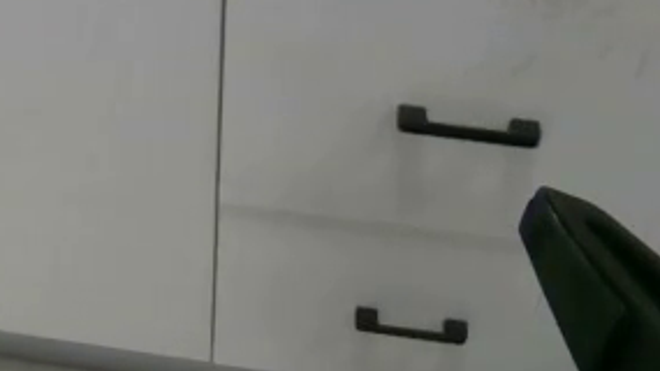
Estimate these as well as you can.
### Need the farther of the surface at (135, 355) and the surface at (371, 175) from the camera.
Comparing how far the surface at (135, 355) and the surface at (371, 175) are from the camera, the farther is the surface at (135, 355).

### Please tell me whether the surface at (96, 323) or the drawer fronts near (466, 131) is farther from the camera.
Between the surface at (96, 323) and the drawer fronts near (466, 131), the more distant from the lens is the surface at (96, 323).

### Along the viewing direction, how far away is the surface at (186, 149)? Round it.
The surface at (186, 149) lies at roughly 24 inches from the camera.

